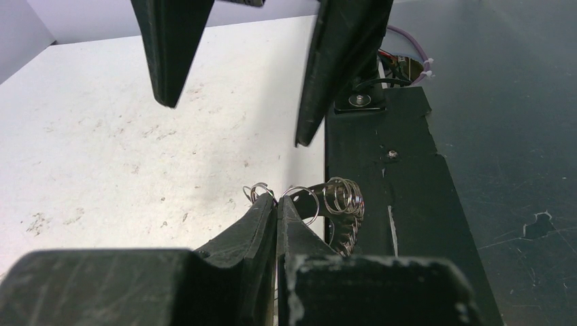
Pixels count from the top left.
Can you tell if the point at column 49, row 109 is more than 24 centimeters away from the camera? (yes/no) Yes
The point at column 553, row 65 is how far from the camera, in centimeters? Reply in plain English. The depth of the point at column 553, row 65 is 41.4 centimeters.
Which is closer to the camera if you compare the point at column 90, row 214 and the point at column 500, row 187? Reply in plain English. Between the point at column 500, row 187 and the point at column 90, row 214, the nearer to the camera turns out to be the point at column 500, row 187.
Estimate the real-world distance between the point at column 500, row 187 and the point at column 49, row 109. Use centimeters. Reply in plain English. distance from the point at column 500, row 187 to the point at column 49, row 109 is roughly 71.0 centimeters
